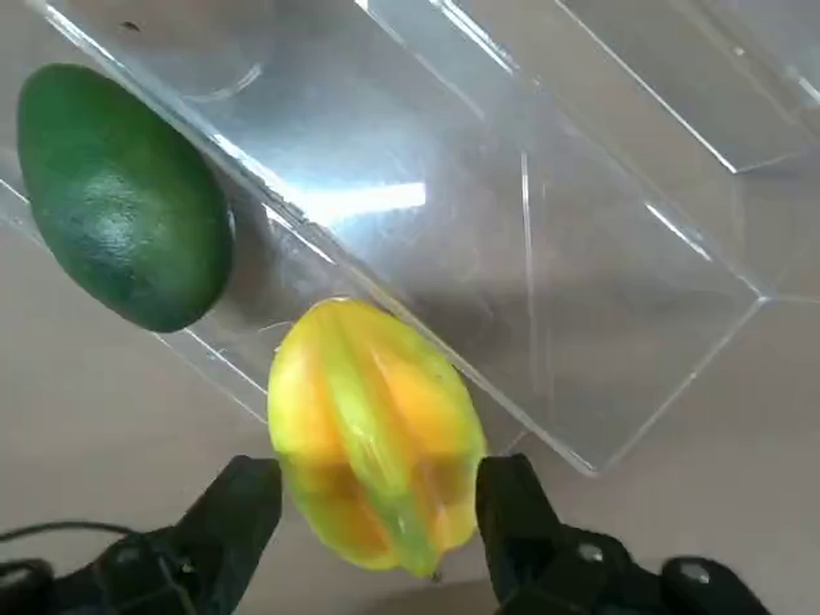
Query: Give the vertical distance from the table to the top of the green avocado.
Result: ~8.4 cm
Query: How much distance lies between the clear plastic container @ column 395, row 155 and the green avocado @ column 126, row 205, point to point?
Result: ~12.0 cm
